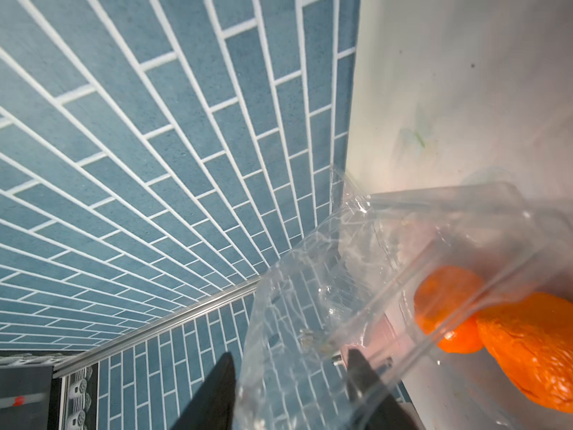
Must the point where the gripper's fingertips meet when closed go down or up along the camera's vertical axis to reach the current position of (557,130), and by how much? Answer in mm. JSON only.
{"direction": "up", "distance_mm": 91}

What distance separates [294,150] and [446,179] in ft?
0.778

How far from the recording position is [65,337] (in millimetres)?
612

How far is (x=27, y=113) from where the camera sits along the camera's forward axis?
0.223 metres

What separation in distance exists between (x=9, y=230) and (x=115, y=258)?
0.147m

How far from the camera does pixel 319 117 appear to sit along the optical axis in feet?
1.188

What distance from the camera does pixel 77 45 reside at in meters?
0.201

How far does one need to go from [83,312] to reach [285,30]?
67.1cm

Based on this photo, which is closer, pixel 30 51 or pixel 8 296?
pixel 30 51

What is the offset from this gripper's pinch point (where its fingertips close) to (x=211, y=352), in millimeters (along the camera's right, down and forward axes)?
(-221, 326, 610)

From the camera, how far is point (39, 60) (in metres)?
0.199

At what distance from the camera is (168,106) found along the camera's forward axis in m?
0.266

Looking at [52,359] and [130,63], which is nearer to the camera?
[130,63]

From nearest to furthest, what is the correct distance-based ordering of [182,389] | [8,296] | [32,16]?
[32,16] → [8,296] → [182,389]

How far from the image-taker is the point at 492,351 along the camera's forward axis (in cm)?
14.5

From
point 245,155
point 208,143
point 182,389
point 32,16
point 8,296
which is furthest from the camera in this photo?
point 182,389

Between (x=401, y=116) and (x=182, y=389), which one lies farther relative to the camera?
(x=182, y=389)

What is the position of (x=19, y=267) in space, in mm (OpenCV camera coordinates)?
(-413, 75, 367)

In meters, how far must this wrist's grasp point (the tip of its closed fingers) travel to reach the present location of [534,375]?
0.129

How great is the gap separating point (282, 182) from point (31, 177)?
332 millimetres

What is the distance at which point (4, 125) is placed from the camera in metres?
0.224

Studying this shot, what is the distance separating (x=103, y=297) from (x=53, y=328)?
16.1cm

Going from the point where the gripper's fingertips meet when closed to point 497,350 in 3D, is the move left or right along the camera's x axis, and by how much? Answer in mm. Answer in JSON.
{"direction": "right", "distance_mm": 123}

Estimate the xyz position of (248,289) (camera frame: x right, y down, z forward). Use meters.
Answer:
(-0.121, 0.221, 0.757)

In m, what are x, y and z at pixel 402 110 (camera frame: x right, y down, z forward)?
(0.105, -0.088, 0.224)

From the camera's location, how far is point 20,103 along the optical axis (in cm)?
21.5

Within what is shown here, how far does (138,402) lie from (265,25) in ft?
2.952
